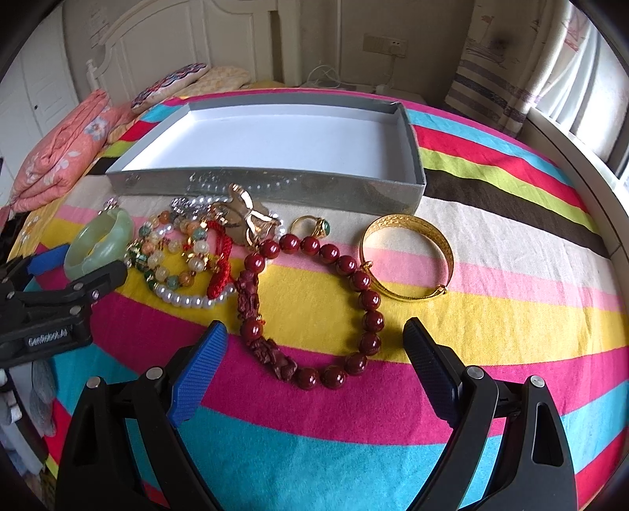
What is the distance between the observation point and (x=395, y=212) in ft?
0.515

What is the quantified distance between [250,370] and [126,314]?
9.5cm

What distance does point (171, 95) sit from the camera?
636mm

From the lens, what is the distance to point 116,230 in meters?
0.133

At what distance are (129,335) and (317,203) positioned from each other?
0.155 m

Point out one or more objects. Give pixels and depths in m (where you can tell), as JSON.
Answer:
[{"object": "dark red bead bracelet", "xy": [353, 274]}, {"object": "empty silver box", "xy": [275, 189], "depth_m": 0.160}, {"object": "gold bangle", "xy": [409, 255]}, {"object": "gold ring", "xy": [319, 229]}]

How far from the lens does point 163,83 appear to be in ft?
1.974

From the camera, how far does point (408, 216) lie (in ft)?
0.505

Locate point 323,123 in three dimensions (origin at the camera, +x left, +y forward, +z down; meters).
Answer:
(-0.008, 0.245, -0.156)

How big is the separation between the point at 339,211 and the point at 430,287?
0.080 m

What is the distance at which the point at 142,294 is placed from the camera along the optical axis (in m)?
0.129

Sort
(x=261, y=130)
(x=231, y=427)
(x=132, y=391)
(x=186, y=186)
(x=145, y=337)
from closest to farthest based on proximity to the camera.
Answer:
(x=132, y=391) < (x=231, y=427) < (x=145, y=337) < (x=186, y=186) < (x=261, y=130)

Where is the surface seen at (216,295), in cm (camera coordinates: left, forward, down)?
(5.1, 11.6, 1.8)

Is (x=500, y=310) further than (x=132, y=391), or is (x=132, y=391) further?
(x=500, y=310)

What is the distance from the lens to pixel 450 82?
702mm

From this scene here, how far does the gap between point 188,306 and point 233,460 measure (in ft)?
0.285

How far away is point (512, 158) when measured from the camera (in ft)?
0.776

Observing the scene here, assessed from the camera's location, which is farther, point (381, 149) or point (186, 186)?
point (381, 149)
